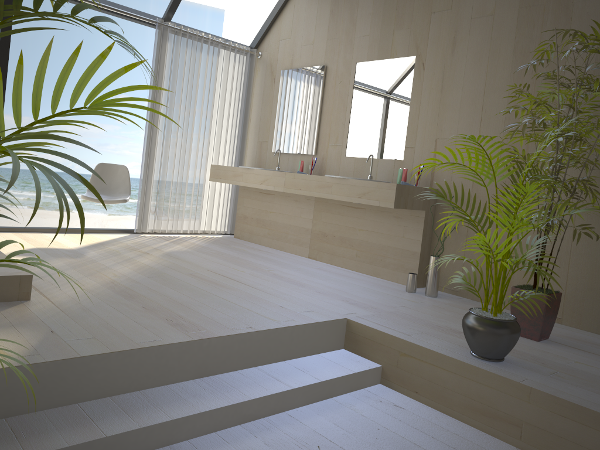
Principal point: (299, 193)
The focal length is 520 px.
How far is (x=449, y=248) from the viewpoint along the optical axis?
393cm

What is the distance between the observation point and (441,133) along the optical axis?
4.05m

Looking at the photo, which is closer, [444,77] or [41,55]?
[444,77]

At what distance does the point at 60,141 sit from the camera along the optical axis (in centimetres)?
1399

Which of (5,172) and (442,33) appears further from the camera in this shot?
(5,172)

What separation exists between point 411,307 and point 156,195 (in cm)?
289

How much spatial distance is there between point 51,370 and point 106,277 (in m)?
1.39

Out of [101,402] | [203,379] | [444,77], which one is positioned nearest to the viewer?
[101,402]

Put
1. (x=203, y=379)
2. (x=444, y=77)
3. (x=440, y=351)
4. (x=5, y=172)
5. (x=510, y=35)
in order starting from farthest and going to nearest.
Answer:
1. (x=5, y=172)
2. (x=444, y=77)
3. (x=510, y=35)
4. (x=440, y=351)
5. (x=203, y=379)

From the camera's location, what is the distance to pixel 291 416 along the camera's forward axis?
218 cm

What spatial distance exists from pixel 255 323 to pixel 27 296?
1.10 metres

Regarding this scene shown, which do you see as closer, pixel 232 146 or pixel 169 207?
pixel 169 207

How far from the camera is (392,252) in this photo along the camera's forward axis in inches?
163

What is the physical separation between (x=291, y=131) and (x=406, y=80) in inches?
56.0

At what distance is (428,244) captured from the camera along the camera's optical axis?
158 inches

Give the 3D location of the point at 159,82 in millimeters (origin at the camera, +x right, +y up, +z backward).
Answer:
(-1379, 1091, -5075)

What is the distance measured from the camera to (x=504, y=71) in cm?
370

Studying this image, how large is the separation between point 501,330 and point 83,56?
14300mm

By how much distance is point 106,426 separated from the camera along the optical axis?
1.74 metres

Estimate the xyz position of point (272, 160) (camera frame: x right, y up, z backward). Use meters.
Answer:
(-0.30, 0.36, -5.54)

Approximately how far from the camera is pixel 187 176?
5342mm

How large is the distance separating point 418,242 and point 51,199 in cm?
1259

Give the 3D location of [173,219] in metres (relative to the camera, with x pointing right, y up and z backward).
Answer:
(-1.30, -0.26, -5.34)
